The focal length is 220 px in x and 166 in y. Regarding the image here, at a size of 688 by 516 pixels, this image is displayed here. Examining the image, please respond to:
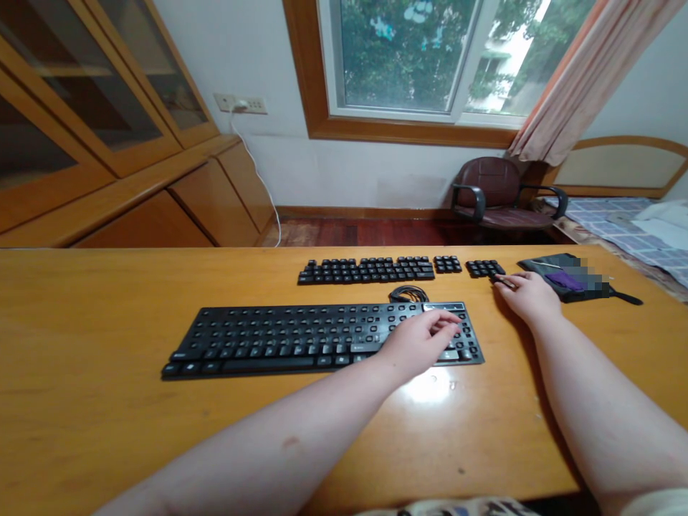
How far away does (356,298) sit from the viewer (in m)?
0.414

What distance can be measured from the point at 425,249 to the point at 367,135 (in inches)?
52.00

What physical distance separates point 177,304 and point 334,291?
0.250m

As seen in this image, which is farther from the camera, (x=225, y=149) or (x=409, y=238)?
(x=409, y=238)

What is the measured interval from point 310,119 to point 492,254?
144.4 cm

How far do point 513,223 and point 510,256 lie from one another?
0.842 m

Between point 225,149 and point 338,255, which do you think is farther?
point 225,149

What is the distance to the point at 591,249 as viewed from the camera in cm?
48.4

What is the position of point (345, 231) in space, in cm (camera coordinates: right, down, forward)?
(2.2, -27.1, 175.8)

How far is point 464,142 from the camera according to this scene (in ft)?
4.399

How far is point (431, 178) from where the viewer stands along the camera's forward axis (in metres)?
1.578

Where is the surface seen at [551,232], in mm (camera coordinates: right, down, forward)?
(1445, -239, 1322)

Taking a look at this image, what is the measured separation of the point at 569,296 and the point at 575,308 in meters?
0.031

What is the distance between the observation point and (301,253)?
1.757 ft

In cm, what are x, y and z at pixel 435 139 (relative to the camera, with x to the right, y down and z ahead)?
(58.8, -101.8, 134.7)

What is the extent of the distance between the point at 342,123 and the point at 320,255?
1.319 metres

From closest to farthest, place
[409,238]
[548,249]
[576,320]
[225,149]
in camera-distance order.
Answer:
[576,320]
[548,249]
[225,149]
[409,238]

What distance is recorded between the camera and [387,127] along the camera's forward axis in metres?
1.330

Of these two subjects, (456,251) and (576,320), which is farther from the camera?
(456,251)

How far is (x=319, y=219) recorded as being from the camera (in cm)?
192.5

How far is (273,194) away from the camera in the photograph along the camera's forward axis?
1.767 metres

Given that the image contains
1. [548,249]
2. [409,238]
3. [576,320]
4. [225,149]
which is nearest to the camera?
[576,320]

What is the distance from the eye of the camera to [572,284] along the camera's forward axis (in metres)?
0.375
